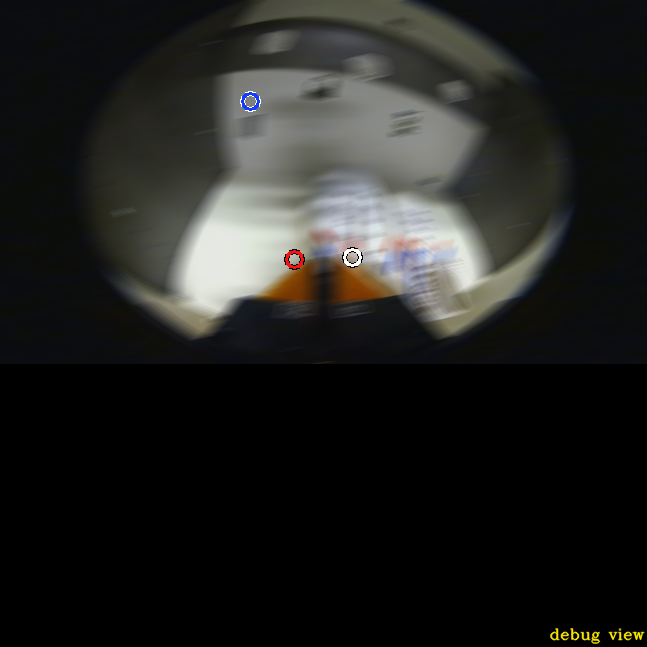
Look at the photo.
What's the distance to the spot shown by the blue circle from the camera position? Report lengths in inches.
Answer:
7.9 inches.
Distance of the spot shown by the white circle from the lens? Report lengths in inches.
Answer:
6.0 inches.
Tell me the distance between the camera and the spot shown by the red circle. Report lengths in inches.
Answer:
7.0 inches.
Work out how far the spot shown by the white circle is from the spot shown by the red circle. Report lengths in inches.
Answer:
2.9 inches.
